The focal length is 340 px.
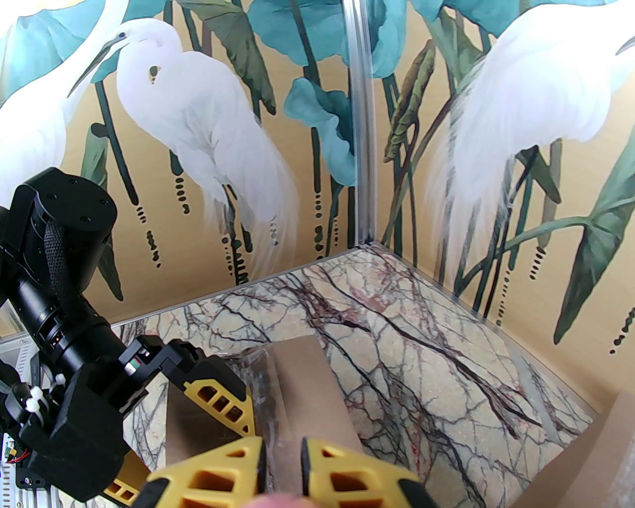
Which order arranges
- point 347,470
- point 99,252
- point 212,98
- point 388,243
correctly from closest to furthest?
point 347,470 < point 99,252 < point 212,98 < point 388,243

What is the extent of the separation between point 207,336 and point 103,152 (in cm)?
37.5

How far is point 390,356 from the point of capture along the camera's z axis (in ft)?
1.493

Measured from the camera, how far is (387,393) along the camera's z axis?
0.400m

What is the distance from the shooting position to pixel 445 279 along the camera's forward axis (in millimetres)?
591

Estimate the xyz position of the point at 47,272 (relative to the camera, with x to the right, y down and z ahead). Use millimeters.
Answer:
(-141, 9, 158)

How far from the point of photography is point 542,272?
1.222 ft

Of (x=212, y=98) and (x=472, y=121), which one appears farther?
(x=212, y=98)

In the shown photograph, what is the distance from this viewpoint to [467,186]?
0.482 m

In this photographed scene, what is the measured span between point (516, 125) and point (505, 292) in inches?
10.55

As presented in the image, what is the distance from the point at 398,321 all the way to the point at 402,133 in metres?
0.357

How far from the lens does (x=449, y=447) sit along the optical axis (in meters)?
0.309

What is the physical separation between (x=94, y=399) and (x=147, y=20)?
0.590m

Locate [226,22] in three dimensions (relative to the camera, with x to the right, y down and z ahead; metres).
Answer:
(-0.107, -0.428, 0.484)

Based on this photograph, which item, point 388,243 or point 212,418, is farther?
point 388,243

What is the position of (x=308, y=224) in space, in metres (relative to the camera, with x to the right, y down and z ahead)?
(0.051, -0.073, 0.747)

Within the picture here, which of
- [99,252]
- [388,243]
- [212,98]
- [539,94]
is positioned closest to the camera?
[99,252]

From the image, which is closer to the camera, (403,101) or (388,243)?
(403,101)

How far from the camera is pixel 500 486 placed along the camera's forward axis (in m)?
0.239

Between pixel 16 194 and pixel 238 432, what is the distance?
0.206 meters

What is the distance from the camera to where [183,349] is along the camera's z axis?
185 millimetres

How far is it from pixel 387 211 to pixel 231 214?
340 millimetres

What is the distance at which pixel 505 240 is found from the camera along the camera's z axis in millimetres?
432
